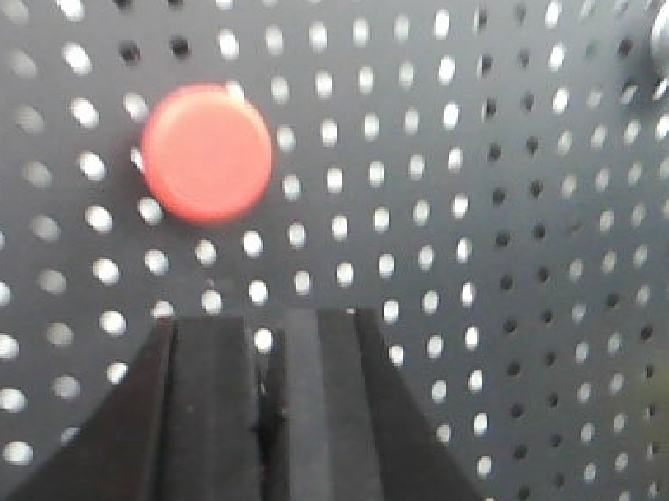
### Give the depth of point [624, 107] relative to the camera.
Approx. 32.7 cm.

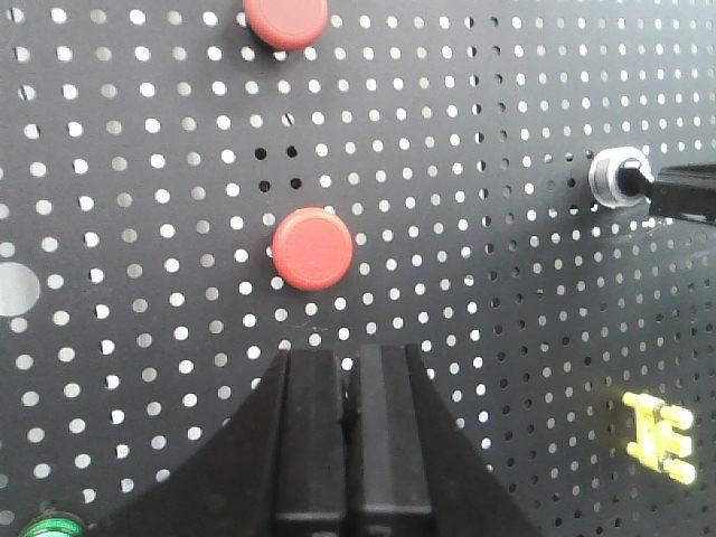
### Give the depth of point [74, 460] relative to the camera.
Approx. 23.4 cm.

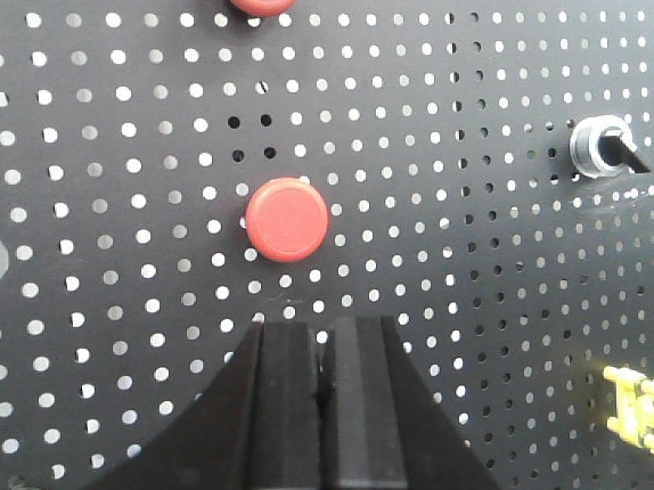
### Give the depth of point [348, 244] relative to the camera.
Approx. 28.2 cm.

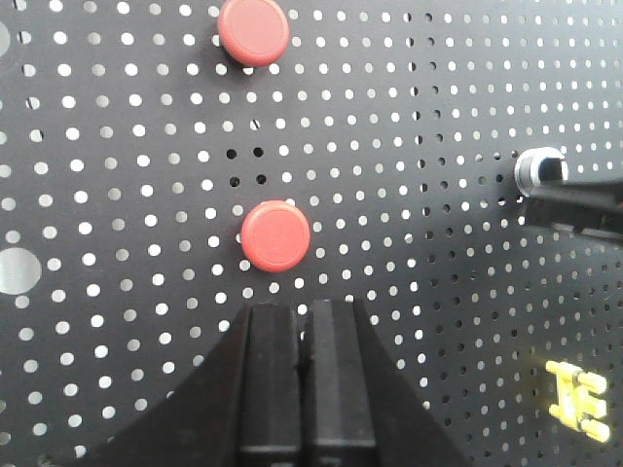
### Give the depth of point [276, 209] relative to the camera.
Approx. 24.8 cm.

